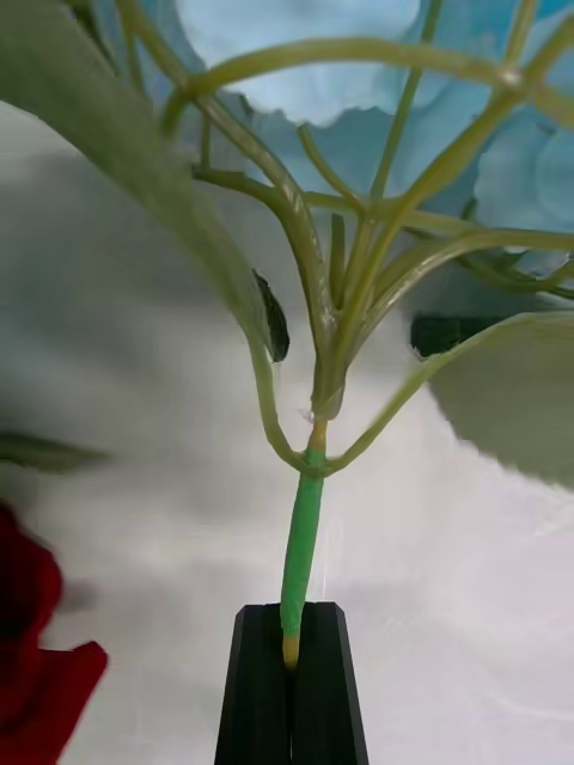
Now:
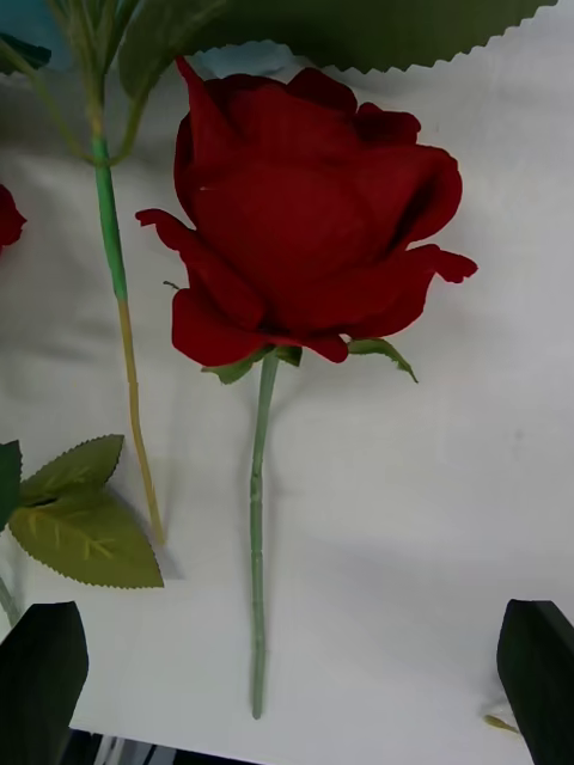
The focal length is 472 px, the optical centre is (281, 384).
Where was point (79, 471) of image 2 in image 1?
out of view
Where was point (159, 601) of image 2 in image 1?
out of view
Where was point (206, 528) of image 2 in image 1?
out of view
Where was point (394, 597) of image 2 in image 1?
out of view
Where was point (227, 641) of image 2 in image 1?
out of view
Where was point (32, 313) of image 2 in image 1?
out of view
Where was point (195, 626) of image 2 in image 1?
out of view
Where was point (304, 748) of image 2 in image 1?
out of view
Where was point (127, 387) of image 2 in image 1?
out of view
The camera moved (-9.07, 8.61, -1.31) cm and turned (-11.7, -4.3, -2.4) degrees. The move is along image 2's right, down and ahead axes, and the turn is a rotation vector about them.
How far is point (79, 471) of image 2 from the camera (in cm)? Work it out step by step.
In image 1: out of view, so can't triangulate
Depth by eye ≈ 21.2 cm
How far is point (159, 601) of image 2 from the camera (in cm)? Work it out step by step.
In image 1: out of view, so can't triangulate
Depth by eye ≈ 25.1 cm
